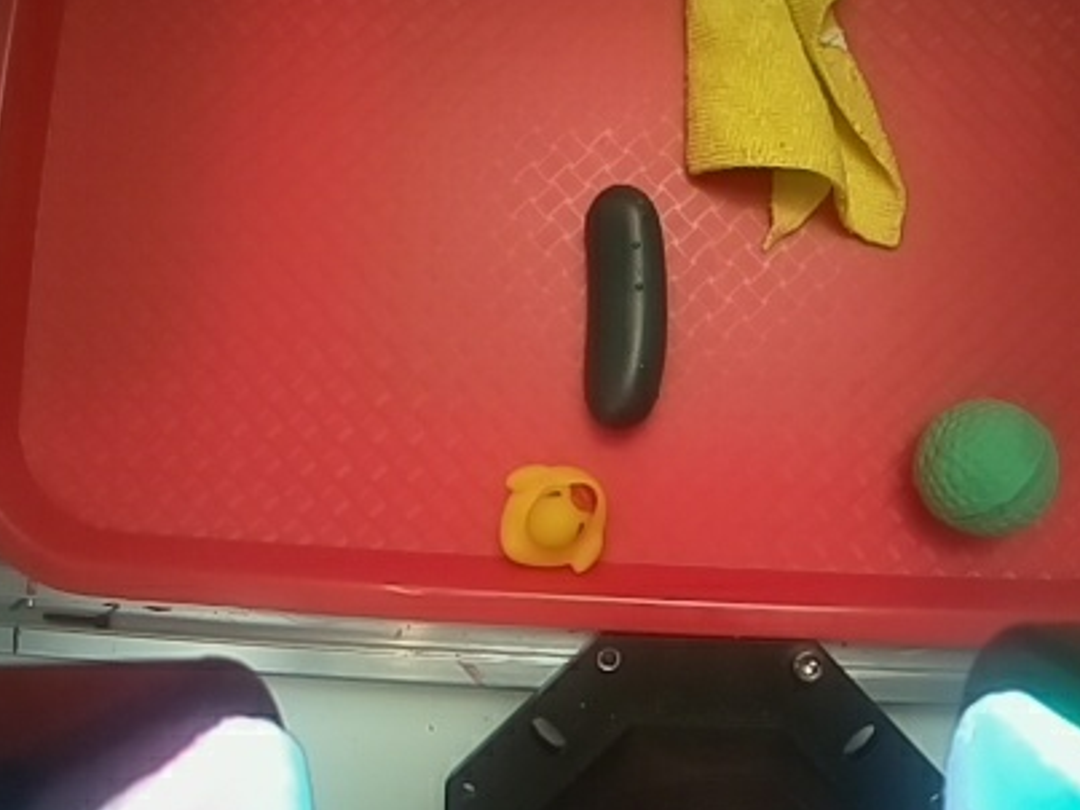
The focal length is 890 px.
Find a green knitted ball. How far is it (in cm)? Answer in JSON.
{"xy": [982, 468], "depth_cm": 24.7}
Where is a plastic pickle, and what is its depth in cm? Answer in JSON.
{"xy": [623, 304], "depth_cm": 26.6}
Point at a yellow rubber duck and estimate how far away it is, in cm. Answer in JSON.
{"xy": [553, 516], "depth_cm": 26.4}
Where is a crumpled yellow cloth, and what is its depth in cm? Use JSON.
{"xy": [781, 22], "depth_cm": 27.0}
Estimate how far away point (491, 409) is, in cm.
28.3
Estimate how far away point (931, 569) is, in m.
0.28
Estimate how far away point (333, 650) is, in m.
0.28
